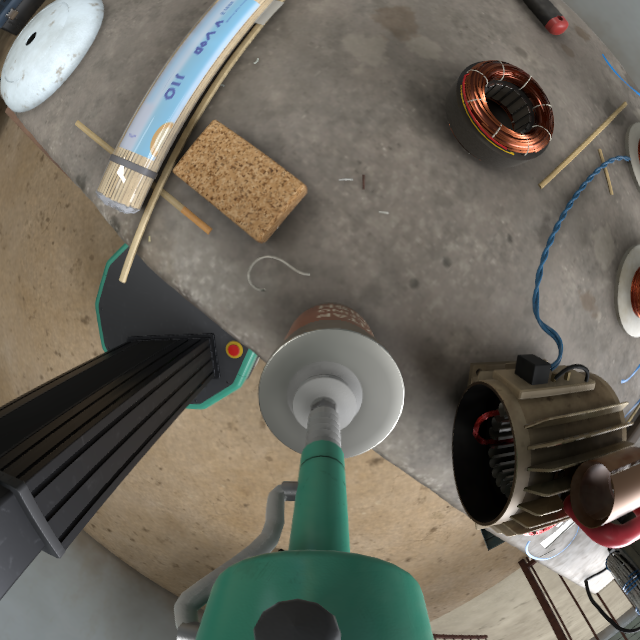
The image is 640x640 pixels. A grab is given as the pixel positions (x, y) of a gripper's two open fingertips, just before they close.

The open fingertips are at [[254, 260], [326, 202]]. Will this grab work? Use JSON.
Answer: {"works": false, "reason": "slips"}

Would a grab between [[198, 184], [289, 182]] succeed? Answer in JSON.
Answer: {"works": false, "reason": "too_narrow"}

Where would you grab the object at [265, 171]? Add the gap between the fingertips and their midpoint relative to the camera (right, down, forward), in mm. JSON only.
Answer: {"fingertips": [[213, 217], [271, 147]], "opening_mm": 84, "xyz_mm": [-72, -126, 270]}

